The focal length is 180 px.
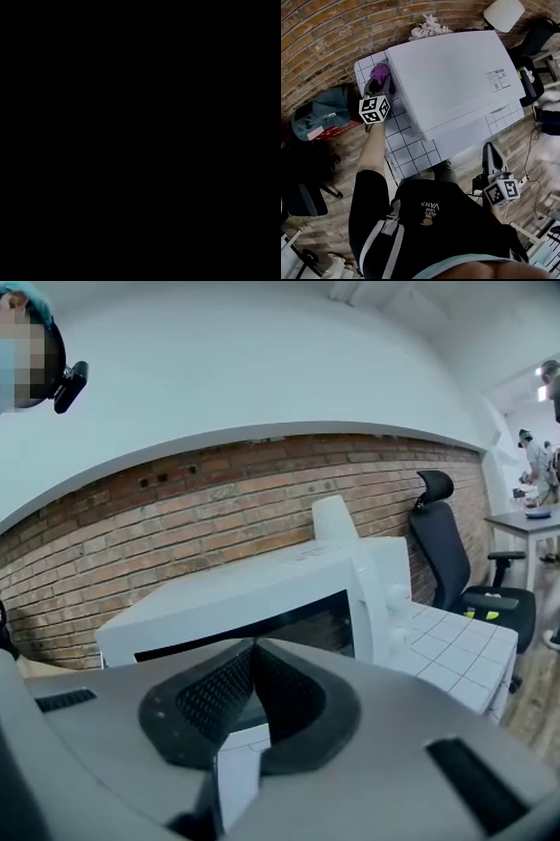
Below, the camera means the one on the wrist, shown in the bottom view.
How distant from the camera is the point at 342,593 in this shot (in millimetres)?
224

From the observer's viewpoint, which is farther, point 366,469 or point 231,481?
point 366,469

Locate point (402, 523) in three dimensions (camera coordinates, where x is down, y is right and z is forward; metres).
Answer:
(-0.199, 0.672, 0.905)

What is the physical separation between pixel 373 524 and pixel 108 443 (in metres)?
1.128

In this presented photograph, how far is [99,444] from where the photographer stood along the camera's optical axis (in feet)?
1.155

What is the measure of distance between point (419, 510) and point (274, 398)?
86.6cm

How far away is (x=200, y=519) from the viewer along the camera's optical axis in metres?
0.608

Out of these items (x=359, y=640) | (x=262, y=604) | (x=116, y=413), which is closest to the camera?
(x=262, y=604)

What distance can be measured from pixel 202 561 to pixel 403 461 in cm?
120.9

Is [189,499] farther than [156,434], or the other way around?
[189,499]

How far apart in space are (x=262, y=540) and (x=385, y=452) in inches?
33.32

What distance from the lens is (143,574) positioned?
1.824 ft

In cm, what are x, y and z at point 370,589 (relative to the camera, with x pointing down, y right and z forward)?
(3.6, 11.3, 22.0)

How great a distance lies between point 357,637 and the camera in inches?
9.10

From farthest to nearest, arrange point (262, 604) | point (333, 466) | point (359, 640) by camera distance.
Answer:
point (333, 466) > point (359, 640) > point (262, 604)

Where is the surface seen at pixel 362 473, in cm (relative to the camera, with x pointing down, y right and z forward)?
(-41.8, 41.3, 80.8)

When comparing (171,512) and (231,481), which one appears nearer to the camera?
(171,512)

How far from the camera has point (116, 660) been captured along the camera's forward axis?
159 millimetres

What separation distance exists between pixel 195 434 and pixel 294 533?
502mm

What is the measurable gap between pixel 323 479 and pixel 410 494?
604mm

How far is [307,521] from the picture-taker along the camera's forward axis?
734mm

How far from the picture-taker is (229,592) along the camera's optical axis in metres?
0.202

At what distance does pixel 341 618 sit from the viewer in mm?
228
